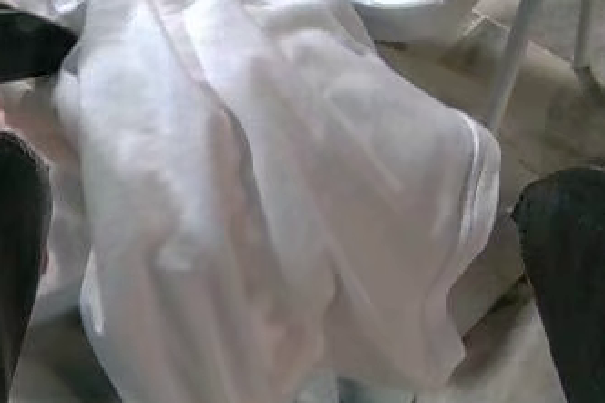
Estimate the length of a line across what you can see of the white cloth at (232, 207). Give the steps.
Actual size ≈ 18.0 cm
Edge pixels: (84, 316), (405, 81)
Size in pixels = √((405 − 84)² + (316 − 81)²) = 398 px
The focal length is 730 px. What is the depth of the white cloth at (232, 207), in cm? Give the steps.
Depth = focal length × actual size / size in pixels = 730 × 18.0 / 398 = 33.0 cm
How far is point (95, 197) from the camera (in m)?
0.295
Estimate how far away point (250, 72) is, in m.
0.300
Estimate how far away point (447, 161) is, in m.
0.343
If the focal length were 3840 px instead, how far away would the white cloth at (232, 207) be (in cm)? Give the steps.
Depth = focal length × actual size / size in pixels = 3840 × 18.0 / 398 = 173.7 cm
